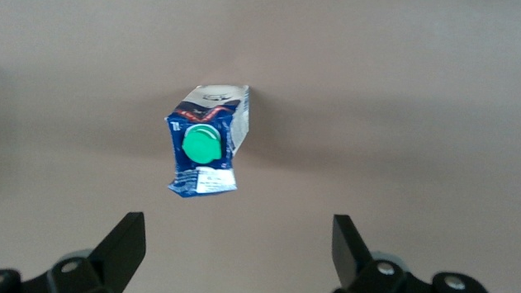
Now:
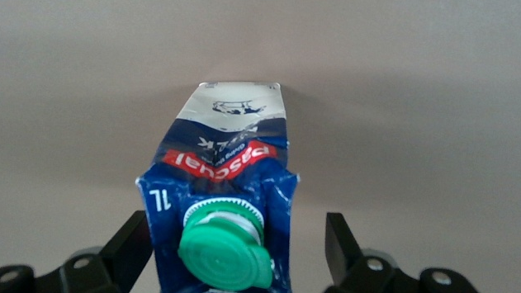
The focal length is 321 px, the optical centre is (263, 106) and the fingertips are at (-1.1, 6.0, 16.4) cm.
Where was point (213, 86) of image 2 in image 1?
[205, 87]
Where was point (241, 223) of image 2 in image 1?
[209, 133]
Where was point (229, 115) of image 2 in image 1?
[211, 101]
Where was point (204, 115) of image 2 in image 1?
[197, 100]
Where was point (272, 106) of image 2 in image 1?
[236, 95]
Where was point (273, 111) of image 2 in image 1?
[236, 97]
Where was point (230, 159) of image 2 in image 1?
[207, 114]
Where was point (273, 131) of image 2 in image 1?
[231, 104]
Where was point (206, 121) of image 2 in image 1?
[198, 103]
